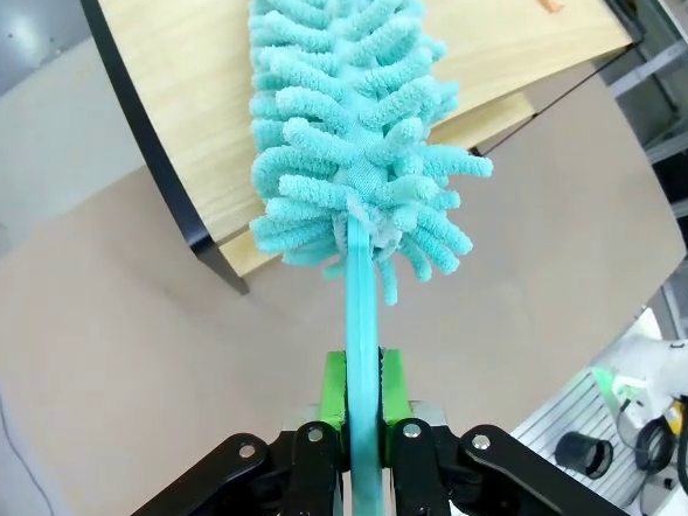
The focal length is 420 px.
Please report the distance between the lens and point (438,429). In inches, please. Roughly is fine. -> 4 inches
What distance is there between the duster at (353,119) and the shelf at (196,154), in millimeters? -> 94 millimeters
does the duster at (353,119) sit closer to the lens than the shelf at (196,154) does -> yes
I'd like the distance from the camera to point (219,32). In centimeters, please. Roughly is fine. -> 21 centimeters
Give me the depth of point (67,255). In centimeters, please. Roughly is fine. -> 49 centimeters
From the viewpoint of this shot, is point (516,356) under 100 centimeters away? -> yes
